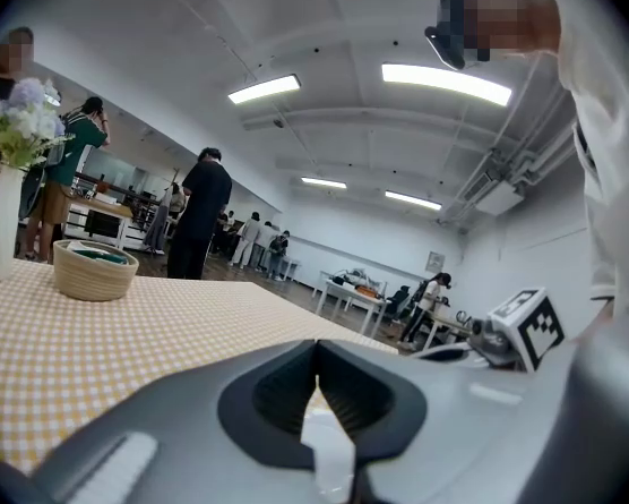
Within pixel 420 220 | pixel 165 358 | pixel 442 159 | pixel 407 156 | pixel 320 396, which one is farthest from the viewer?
pixel 420 220

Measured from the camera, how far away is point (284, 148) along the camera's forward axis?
13.482 ft

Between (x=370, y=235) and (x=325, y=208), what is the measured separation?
5.275 ft

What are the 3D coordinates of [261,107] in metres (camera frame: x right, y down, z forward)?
(-1.078, -3.028, 2.846)

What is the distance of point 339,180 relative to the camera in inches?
164.71

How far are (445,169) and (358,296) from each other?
10.043 feet

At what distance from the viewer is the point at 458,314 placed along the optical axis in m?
2.76

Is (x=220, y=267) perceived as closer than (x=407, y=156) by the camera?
No

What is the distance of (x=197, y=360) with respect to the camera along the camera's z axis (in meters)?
0.24

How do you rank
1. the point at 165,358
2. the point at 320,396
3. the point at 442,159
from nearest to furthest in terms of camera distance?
1. the point at 165,358
2. the point at 320,396
3. the point at 442,159

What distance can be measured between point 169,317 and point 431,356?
0.51 m

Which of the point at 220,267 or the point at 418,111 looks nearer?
the point at 418,111

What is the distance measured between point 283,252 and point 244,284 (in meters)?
4.08

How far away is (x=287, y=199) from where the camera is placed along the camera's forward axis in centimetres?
582.9

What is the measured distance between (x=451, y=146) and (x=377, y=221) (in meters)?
2.82

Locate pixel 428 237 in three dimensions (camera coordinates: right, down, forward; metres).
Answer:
(3.171, -0.416, 4.270)

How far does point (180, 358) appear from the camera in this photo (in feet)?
0.73

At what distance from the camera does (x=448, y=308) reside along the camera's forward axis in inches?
97.22

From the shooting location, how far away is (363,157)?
3.50 m

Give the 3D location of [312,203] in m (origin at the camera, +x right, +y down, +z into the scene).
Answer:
(-0.051, -1.579, 5.404)

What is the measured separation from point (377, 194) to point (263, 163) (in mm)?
3327

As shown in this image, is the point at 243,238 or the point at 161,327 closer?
the point at 161,327

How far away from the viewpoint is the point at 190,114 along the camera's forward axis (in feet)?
7.47
